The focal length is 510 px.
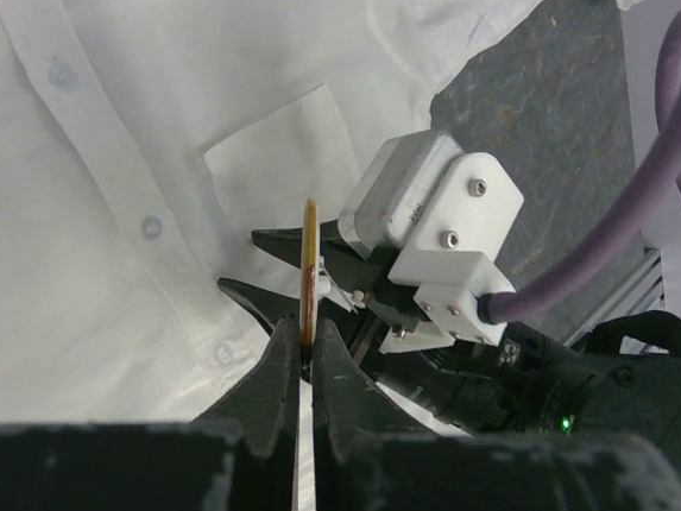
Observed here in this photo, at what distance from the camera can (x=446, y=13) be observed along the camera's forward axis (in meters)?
0.41

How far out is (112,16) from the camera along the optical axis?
257 mm

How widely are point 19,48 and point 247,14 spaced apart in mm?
129

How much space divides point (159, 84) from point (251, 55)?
0.06 metres

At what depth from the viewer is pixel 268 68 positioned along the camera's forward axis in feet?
1.03

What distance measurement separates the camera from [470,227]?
159mm

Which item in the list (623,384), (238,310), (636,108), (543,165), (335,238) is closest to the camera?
(623,384)

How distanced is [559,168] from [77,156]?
47.0 cm

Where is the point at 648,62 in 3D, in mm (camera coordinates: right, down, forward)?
(365, -229, 628)

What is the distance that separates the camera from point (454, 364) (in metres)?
0.21

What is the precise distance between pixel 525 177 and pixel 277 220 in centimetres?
29.3

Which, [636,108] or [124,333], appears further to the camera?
[636,108]

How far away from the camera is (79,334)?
25.1cm

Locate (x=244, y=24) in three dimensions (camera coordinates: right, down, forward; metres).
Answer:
(-0.058, -0.138, 0.304)

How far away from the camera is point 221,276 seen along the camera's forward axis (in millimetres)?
298

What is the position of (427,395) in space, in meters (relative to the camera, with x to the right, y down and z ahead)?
(0.037, 0.060, 0.221)

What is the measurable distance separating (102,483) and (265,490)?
0.02 m

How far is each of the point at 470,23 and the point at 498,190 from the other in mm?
319

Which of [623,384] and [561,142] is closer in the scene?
[623,384]

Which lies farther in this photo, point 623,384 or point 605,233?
point 623,384

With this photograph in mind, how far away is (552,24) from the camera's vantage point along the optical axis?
0.52 metres

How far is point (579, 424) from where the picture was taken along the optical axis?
0.488 ft

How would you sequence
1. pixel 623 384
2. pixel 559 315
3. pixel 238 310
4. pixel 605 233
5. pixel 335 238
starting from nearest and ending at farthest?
pixel 605 233
pixel 623 384
pixel 335 238
pixel 238 310
pixel 559 315
